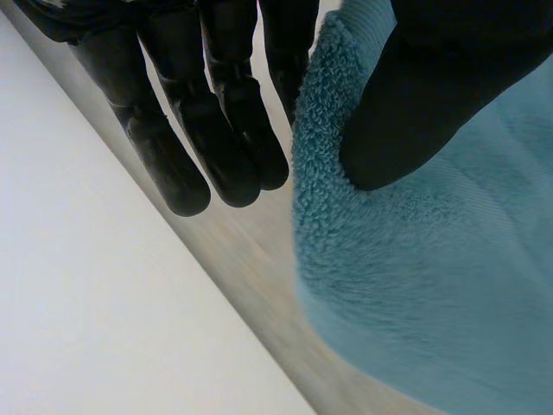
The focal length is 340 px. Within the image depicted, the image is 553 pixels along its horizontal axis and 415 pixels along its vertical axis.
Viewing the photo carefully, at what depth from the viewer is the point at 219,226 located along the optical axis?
2.061 feet

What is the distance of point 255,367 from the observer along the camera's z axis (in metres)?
0.531

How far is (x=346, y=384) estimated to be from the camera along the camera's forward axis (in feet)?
1.703

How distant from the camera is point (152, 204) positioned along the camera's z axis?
682 millimetres

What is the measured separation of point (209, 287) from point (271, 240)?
0.142m

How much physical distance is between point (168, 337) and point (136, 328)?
1.93 inches

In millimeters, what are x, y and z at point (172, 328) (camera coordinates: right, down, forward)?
(-164, 184, 529)

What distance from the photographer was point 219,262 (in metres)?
0.618

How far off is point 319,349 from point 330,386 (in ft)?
0.183

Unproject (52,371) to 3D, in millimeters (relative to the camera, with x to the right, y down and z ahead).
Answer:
(-291, 208, 435)

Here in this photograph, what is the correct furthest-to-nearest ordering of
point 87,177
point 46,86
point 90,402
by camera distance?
point 46,86, point 87,177, point 90,402

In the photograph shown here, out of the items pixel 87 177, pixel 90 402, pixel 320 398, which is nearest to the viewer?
pixel 90 402

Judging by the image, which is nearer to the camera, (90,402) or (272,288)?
(90,402)

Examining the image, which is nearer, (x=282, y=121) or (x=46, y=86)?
(x=282, y=121)

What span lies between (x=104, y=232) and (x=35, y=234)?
99mm

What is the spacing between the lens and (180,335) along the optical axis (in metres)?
0.526

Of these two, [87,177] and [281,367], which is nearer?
[281,367]

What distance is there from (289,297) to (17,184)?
1.636 ft

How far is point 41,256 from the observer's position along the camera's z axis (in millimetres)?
515

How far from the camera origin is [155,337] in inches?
20.07

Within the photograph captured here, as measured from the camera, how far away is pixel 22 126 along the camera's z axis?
655 mm

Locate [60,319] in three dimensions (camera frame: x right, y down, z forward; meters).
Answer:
(-0.306, 0.154, 0.474)

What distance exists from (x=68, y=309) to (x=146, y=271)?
13.0 centimetres
